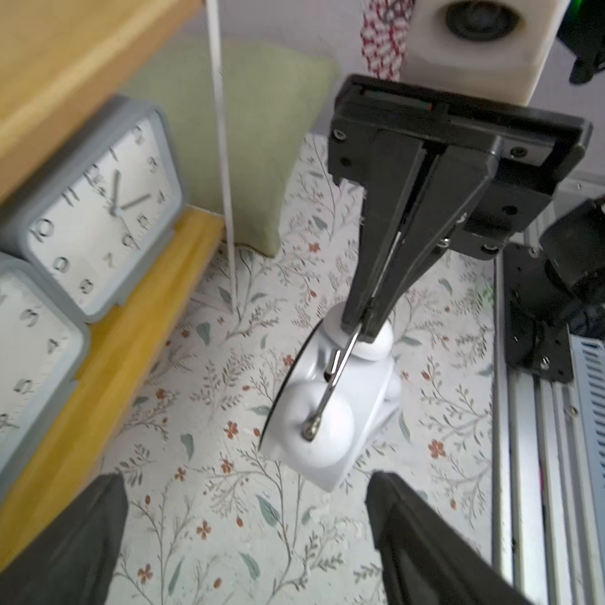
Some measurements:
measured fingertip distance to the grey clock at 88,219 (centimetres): 18.4
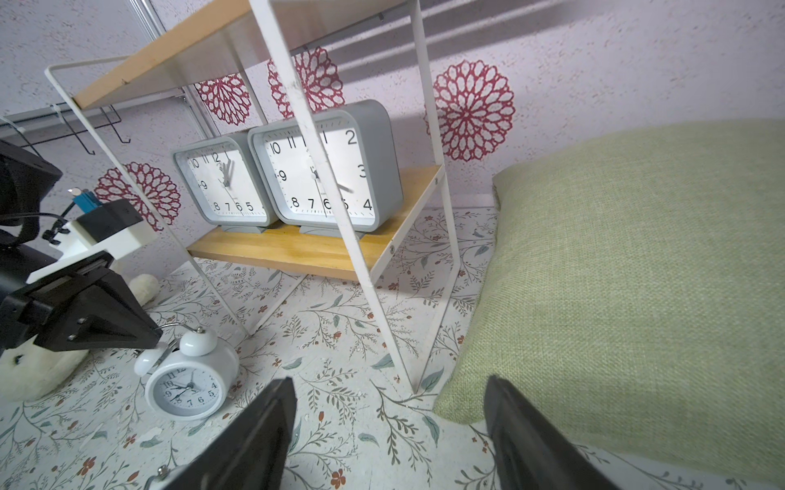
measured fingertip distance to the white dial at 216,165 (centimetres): 33.8
